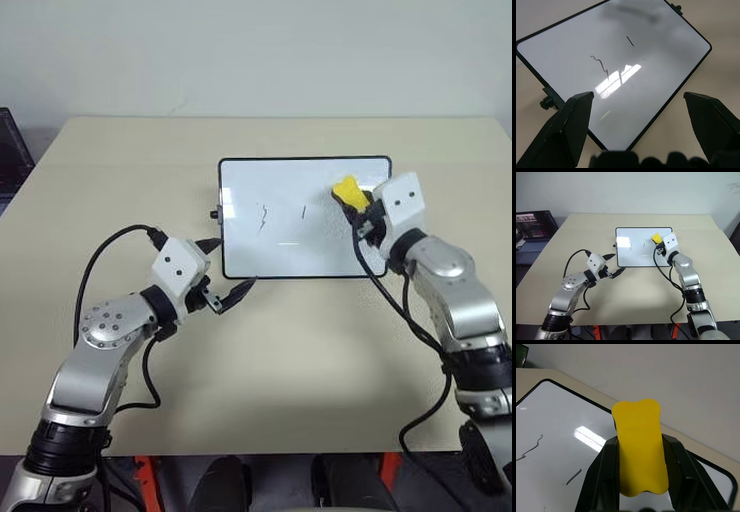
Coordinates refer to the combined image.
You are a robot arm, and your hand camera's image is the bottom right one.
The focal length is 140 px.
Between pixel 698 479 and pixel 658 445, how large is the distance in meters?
0.033

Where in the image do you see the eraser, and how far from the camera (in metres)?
(640, 449), 0.089 metres

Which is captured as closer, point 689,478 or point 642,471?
point 689,478

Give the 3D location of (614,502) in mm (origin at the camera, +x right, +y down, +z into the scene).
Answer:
(-6, 36, 66)

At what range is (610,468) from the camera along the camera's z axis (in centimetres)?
6.5

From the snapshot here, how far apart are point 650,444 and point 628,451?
0.015 metres

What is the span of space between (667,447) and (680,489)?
2.5 cm

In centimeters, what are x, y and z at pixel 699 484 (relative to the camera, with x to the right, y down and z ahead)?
(3.2, 2.5, 6.0)

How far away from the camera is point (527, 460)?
156 millimetres

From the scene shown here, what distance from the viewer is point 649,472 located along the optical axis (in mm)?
84

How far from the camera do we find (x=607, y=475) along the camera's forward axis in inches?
2.44

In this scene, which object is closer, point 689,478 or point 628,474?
point 689,478

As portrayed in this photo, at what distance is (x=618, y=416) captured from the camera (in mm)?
99

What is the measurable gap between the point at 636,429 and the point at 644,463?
0.023 m

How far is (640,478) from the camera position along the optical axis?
0.083 meters

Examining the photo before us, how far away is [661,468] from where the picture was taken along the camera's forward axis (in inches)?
3.33

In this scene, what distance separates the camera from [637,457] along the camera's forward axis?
8.7 centimetres
